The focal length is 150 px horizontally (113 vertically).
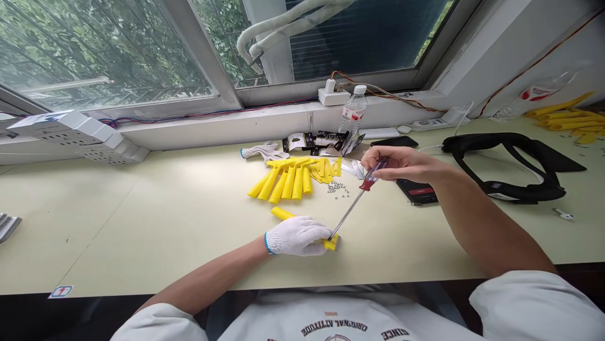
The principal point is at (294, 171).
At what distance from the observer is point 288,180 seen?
1.501 ft

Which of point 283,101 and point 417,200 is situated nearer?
point 417,200

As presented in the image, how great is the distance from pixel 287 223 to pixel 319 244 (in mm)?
81

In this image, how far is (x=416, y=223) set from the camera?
36.0 cm

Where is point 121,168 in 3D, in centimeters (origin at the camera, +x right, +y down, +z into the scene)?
(-72.9, -1.7, 63.2)

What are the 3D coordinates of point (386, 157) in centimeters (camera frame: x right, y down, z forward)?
(16.3, -3.2, 26.6)

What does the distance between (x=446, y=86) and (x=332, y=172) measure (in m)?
0.529

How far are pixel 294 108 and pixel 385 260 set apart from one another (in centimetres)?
63.1

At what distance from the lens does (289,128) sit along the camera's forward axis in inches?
22.85

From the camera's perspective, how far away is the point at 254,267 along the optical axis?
0.304 metres

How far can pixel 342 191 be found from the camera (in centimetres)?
44.2

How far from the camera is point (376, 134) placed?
587 millimetres

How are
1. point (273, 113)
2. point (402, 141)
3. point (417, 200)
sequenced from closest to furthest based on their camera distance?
point (417, 200) → point (273, 113) → point (402, 141)

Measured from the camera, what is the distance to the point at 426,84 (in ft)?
1.809

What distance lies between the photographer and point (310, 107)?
1.768ft

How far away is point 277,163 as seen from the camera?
0.497m

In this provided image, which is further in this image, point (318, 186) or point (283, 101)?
point (283, 101)

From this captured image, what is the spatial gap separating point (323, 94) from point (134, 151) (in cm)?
81.7

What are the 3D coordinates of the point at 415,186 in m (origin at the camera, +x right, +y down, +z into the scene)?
(0.342, 0.056, 0.424)

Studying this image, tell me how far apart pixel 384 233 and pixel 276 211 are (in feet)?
0.880

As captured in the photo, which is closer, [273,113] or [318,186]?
[318,186]

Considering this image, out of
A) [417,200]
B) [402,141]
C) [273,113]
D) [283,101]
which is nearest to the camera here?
[417,200]

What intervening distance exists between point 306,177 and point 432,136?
1.678 ft
